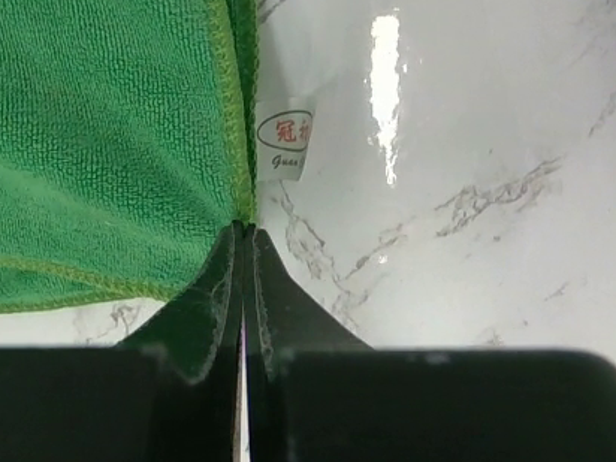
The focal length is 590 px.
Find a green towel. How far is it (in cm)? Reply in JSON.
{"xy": [17, 51], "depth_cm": 16.2}
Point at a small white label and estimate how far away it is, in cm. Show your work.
Pixel: (286, 123)
Edges: (284, 102), (284, 178)
Apparent size = 178 − 102 = 76 px
Physical size ≈ 2.3 cm
Distance from the camera = focal length × physical size / apparent size = 590 × 2.3 / 76 = 17.9 cm
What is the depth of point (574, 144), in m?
0.165
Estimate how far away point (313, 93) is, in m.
0.166
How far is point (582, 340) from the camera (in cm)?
18.8
